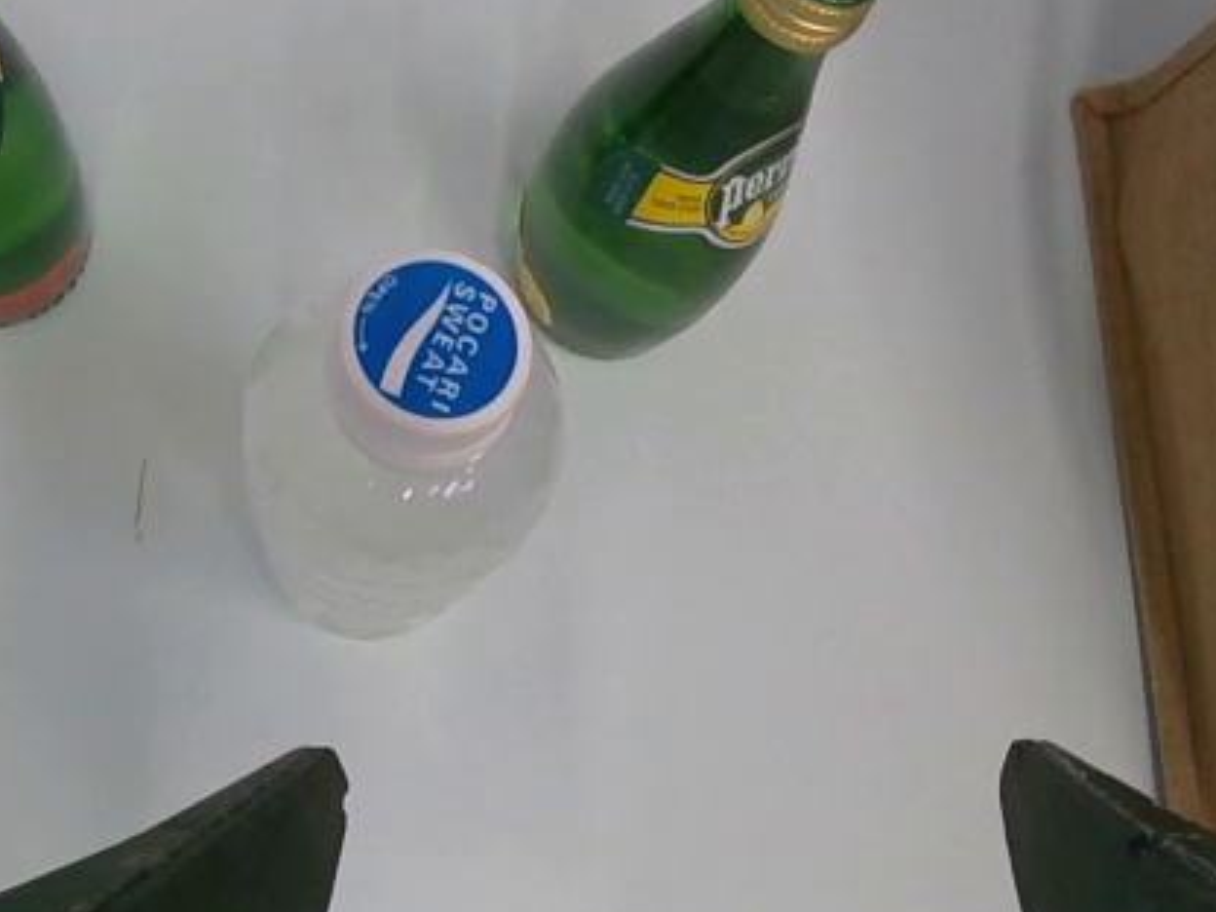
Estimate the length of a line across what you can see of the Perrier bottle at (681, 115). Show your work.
Real size: about 5.5 cm
Opposite edges: (605, 73), (789, 175)
Size in the image = sqrt((789 - 605)^2 + (175 - 73)^2) = 210 px
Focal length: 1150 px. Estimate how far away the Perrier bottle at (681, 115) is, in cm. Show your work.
Depth = focal length * real size / size in the image = 1150 * 5.5 / 210 = 30.1 cm
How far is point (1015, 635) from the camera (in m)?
0.441
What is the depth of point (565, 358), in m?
0.392
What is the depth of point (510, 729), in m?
0.377
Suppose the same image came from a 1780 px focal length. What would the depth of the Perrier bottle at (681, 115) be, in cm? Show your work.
Depth = focal length * real size / size in the image = 1780 * 5.5 / 210 = 46.6 cm
